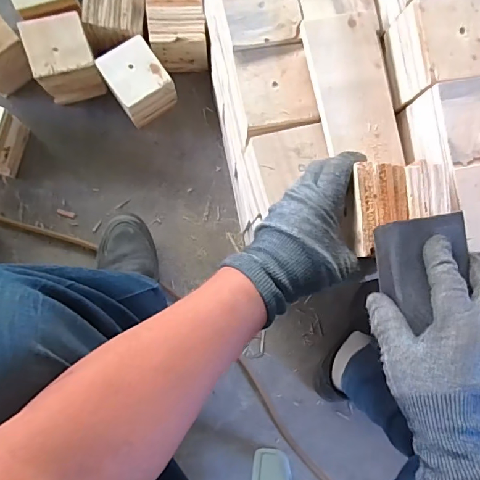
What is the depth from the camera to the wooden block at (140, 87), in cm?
71.9
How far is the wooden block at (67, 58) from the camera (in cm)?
70.4
